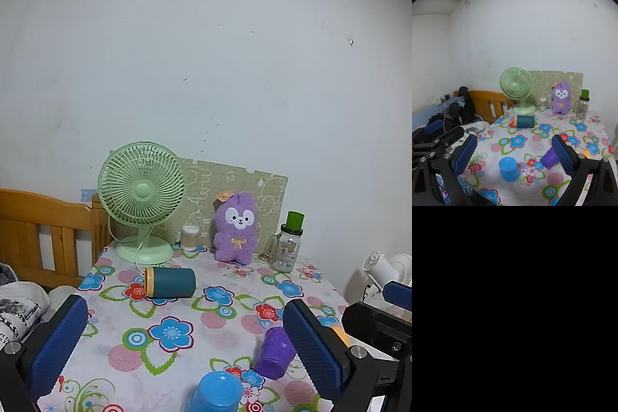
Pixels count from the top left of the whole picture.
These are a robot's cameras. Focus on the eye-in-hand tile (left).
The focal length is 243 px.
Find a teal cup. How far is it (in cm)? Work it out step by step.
Pixel: (169, 282)
Edge pixels: (143, 283), (196, 283)
Size in the image = 196 − 143 = 53 px
True size ≈ 11.6 cm
Distance from the camera = focal length × true size ÷ size in the image = 243 × 11.6 ÷ 53 = 53.2 cm
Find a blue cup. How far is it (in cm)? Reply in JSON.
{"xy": [213, 402], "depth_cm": 21.2}
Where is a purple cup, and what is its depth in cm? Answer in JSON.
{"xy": [276, 352], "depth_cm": 32.1}
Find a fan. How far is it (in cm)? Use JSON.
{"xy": [141, 194], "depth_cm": 55.4}
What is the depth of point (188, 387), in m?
0.306
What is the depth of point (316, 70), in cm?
62.8
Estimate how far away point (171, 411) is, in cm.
26.1
